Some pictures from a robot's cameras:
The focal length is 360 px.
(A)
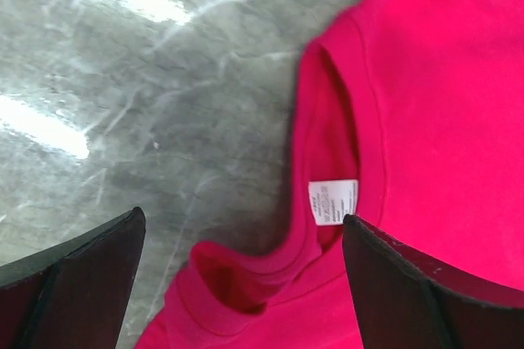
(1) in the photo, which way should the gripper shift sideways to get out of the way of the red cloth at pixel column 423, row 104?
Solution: Left
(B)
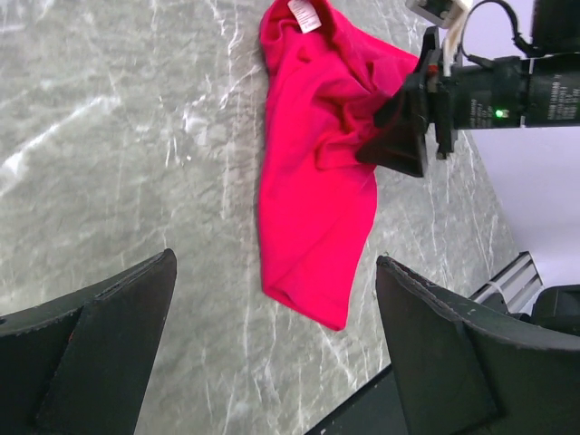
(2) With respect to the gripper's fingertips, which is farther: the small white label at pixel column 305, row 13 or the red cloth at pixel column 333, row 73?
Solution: The small white label
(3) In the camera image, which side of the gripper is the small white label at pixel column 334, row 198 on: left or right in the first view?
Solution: Right
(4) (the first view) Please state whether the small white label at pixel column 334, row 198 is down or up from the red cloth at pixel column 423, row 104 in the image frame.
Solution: Down
